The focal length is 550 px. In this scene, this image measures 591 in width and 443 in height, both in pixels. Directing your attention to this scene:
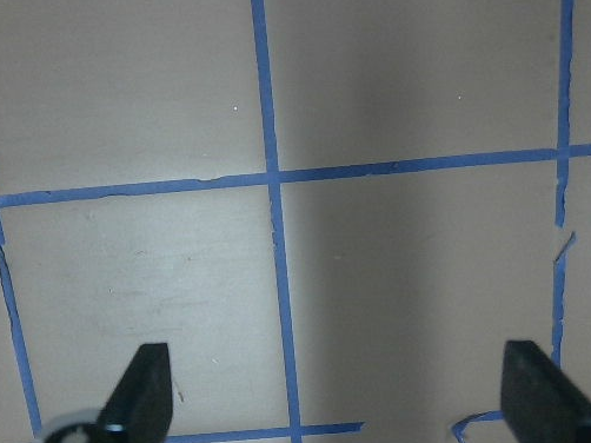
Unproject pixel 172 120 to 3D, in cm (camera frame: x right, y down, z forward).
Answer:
(-9.9, -8.1, 43.9)

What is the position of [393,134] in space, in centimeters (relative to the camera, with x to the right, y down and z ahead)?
(8.0, -7.0, 44.4)

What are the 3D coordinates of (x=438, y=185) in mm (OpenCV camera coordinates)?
(118, -30, 451)

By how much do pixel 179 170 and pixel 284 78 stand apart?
113mm

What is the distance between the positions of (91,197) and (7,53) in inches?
5.05

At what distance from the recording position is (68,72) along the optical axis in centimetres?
43.1

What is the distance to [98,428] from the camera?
9.7cm

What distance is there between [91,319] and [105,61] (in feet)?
0.705

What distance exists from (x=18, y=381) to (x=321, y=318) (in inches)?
10.68

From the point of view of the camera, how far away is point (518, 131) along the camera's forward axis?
445 millimetres

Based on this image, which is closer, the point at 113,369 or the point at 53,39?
the point at 53,39

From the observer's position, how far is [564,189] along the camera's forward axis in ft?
1.487

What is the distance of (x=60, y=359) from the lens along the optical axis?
47.1cm

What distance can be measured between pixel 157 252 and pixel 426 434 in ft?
0.936

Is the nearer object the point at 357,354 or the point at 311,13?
the point at 311,13

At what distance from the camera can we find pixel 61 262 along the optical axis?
0.457m

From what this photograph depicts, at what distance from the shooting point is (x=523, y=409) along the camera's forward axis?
0.128m

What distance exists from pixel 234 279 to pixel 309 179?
105mm

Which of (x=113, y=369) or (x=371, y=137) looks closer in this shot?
(x=371, y=137)

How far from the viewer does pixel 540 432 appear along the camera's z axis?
0.392ft

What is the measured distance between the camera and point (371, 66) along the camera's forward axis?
43.5cm
